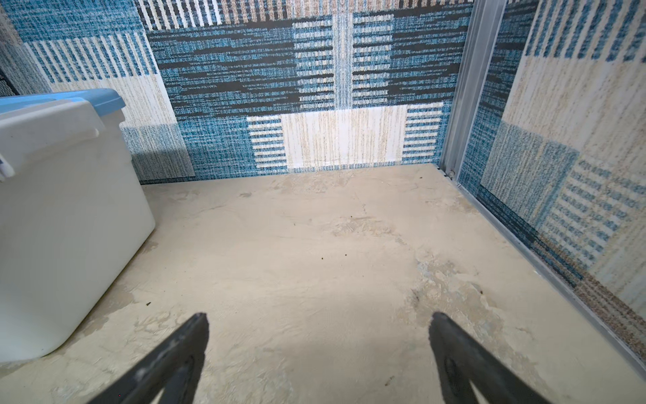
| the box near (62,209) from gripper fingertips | 27.7 cm |
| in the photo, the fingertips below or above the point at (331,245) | below |
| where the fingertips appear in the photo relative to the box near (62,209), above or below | below |
